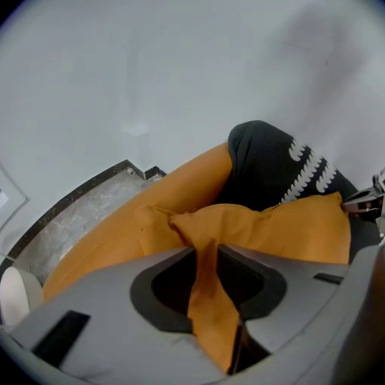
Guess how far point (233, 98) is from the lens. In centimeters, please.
Approximately 31.5 cm.
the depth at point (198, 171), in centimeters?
Approximately 25.2 cm.
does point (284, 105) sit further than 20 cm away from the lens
Yes.
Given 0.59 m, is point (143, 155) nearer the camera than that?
No.
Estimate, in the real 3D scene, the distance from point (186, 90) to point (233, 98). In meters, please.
Approximately 0.215 m.
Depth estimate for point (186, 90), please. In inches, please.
Approximately 15.1 in.
